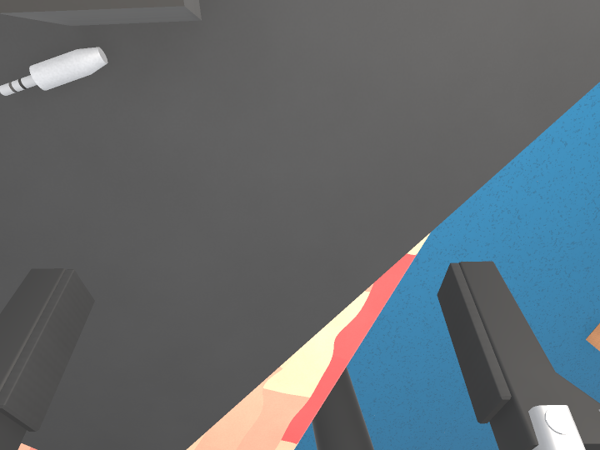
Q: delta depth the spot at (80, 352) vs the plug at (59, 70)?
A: 5.6 cm
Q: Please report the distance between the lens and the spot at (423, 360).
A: 130.2 cm
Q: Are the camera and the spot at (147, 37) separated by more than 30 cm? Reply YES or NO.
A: NO
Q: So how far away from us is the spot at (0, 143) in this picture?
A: 14.7 cm
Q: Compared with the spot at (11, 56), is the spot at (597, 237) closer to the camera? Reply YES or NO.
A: NO
